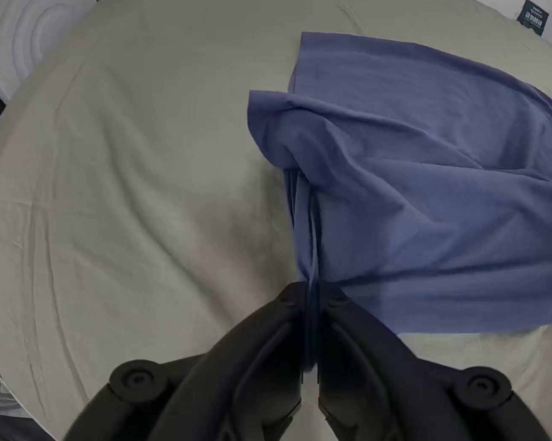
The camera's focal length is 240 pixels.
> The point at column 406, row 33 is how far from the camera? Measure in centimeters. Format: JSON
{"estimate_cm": 23.0}
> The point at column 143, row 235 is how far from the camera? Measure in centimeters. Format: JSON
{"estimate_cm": 15.8}
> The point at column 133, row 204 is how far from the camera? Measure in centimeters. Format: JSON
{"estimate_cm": 16.6}
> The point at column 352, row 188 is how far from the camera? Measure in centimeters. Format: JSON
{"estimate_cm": 14.5}
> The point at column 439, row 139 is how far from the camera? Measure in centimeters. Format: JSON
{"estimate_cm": 15.5}
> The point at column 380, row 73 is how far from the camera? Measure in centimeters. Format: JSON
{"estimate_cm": 18.8}
